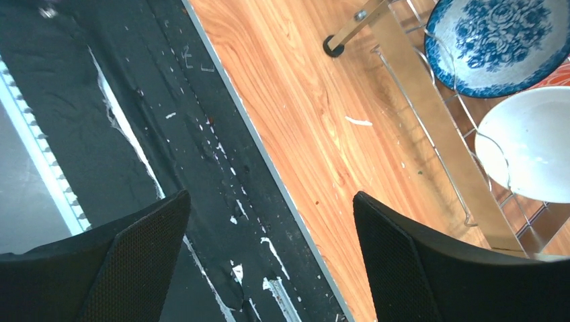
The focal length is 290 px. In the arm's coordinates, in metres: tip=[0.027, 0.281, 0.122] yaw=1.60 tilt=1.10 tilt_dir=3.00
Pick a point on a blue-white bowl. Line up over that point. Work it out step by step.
Blue-white bowl: at (503, 36)
Spot straight below the gripper: (235, 206)
Offset right in the picture ~ 0.257 m
Offset up in the picture ~ 0.174 m
Picture right, in the arm's axes = (cos(yaw), sin(yaw)) = (cos(1.60), sin(1.60)) = (-0.029, 1.000)
Picture up, in the arm's axes = (-sin(yaw), cos(yaw)) = (-1.000, -0.029)
Move = offset right * picture right + offset up * picture up = 0.257 * (-0.029, 1.000) + 0.174 * (-1.000, -0.029) = (-0.181, 0.252) m
Target = tip + move = (0.027, 0.281) + (-0.181, 0.252) = (-0.154, 0.533) m
Distance to move = sqrt((-0.181)**2 + 0.252**2) = 0.310 m
Lined up before the move (within 0.02 m)? 0.310 >= 0.02, so no
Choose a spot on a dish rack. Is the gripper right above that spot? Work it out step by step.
Dish rack: at (509, 227)
Spot straight below the gripper: (235, 206)
Offset right in the picture ~ 0.232 m
Offset up in the picture ~ -0.019 m
Picture right, in the arm's axes = (cos(yaw), sin(yaw)) = (cos(1.60), sin(1.60)) = (-0.029, 1.000)
Picture up, in the arm's axes = (-sin(yaw), cos(yaw)) = (-1.000, -0.029)
Move = offset right * picture right + offset up * picture up = 0.232 * (-0.029, 1.000) + (-0.019) * (-1.000, -0.029) = (0.012, 0.233) m
Target = tip + move = (0.027, 0.281) + (0.012, 0.233) = (0.039, 0.514) m
Distance to move = sqrt(0.012**2 + 0.233**2) = 0.233 m
Lined up (within 0.02 m)? 0.233 >= 0.02, so no
